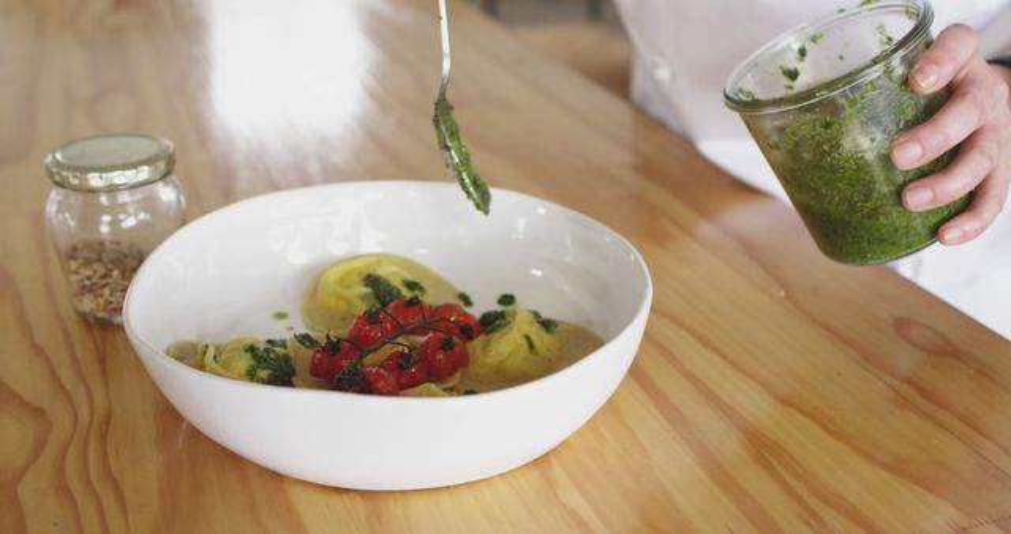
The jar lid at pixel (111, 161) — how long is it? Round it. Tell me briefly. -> Somewhere around 0.06 metres.
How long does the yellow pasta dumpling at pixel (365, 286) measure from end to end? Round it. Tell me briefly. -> around 0.07 metres
